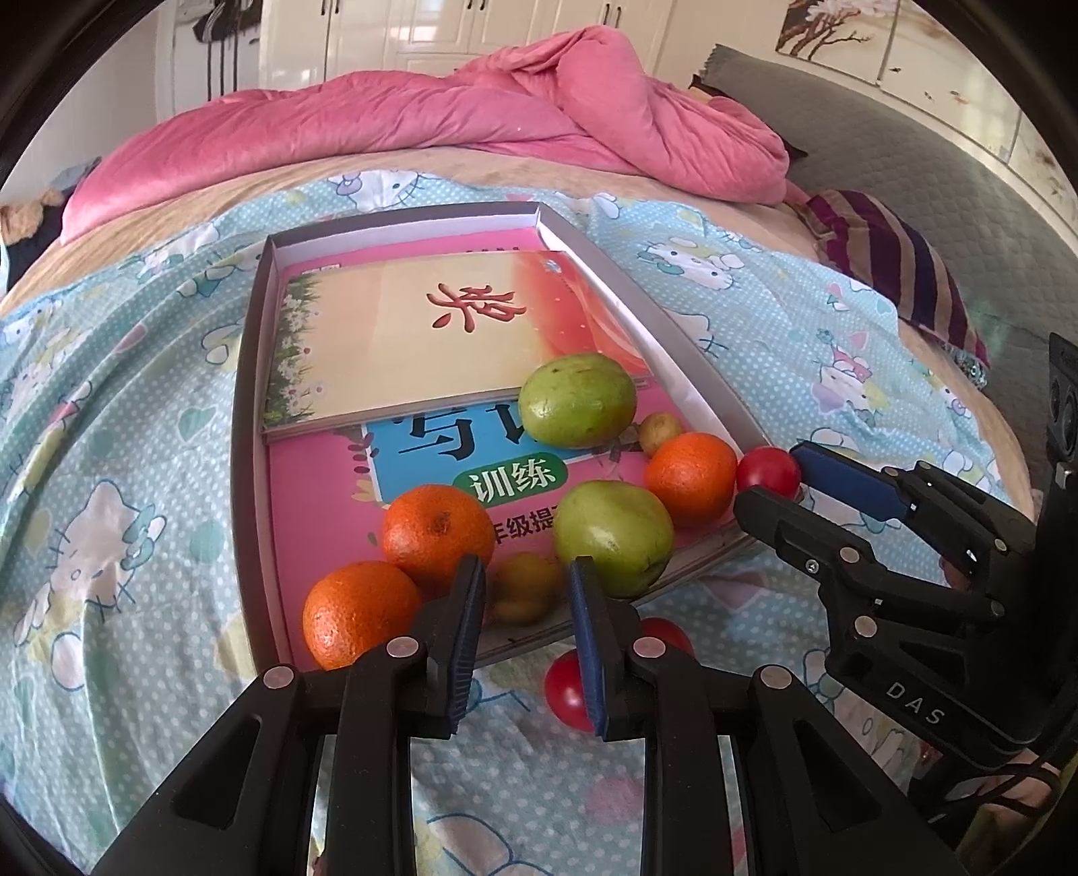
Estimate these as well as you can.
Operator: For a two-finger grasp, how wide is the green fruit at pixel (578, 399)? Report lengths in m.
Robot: It's about 0.051 m across.
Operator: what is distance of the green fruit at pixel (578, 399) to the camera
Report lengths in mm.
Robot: Depth: 169 mm.
